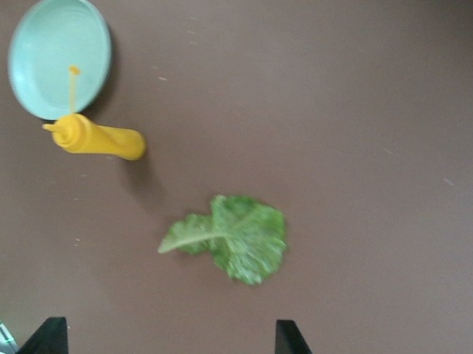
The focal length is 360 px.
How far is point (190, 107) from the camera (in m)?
0.521
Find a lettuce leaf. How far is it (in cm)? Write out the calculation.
Pixel: (234, 237)
Opposite edges: (185, 217), (284, 253)
Size in pixels = sqrt((284 - 185)**2 + (253 - 217)**2) = 105 px
Real size ~ 14.2 cm
Depth = focal length * real size / size in pixels = 360 * 14.2 / 105 = 48.7 cm
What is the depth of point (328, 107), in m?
0.453
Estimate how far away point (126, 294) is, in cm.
56.8
